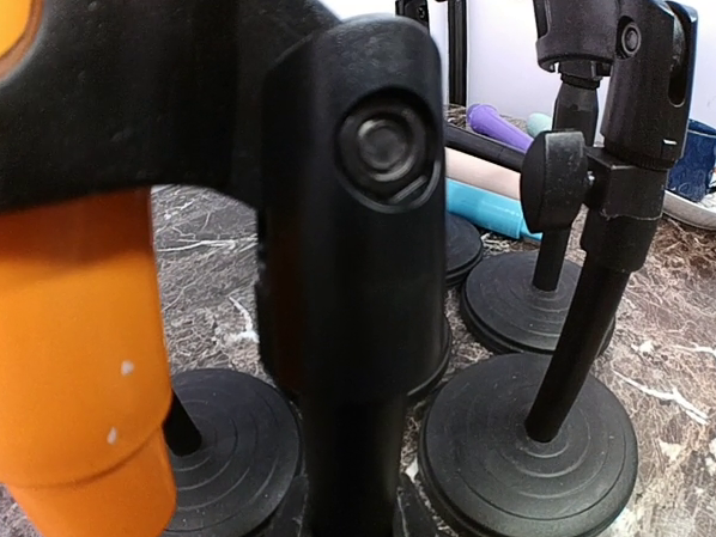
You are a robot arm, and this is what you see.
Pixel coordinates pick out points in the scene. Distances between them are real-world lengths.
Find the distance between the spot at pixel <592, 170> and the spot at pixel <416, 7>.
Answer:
189 mm
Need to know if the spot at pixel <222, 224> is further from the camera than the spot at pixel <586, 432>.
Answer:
yes
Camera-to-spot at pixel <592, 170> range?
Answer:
92 mm
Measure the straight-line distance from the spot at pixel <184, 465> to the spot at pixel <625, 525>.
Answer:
206 mm
